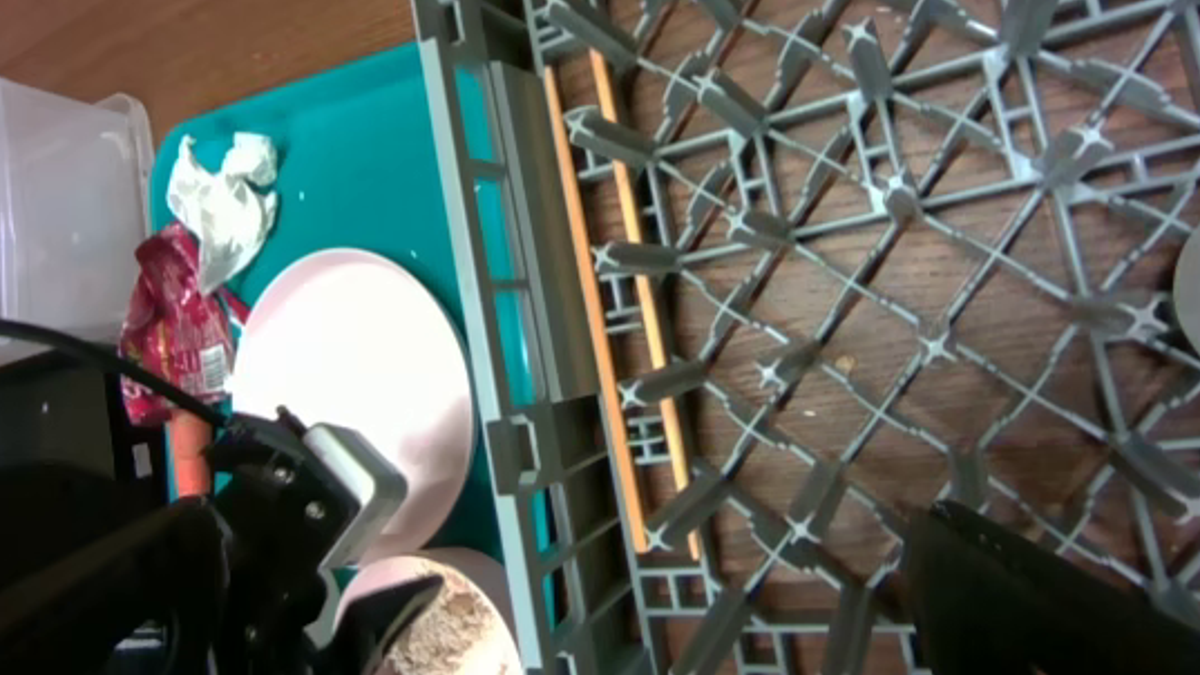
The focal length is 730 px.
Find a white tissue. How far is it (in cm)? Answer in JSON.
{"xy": [222, 208], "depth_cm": 46.3}
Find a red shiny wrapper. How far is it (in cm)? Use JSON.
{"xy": [177, 340], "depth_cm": 49.5}
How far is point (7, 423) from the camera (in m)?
0.622
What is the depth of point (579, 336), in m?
0.344
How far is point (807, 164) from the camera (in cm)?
32.0
